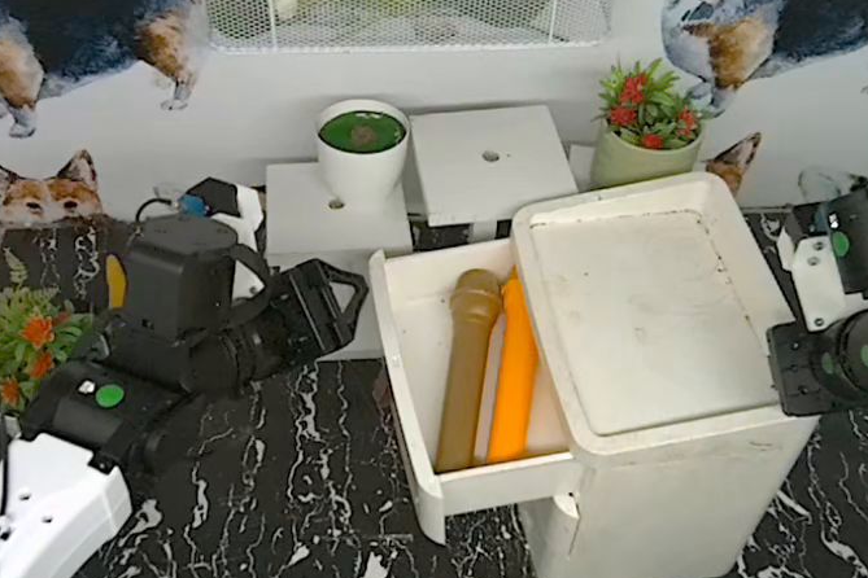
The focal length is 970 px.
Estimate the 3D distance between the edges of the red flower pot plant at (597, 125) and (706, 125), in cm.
10.8
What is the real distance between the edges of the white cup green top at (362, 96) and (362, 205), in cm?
12.0
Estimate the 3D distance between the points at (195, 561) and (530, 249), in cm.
44.2
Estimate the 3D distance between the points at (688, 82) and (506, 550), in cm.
58.1
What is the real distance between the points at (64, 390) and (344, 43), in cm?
50.5
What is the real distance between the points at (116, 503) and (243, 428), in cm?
53.0
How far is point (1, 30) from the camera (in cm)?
105.6
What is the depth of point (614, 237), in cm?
89.5
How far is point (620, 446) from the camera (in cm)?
73.7
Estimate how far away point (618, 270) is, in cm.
86.7
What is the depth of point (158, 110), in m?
1.139
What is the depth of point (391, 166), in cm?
99.2
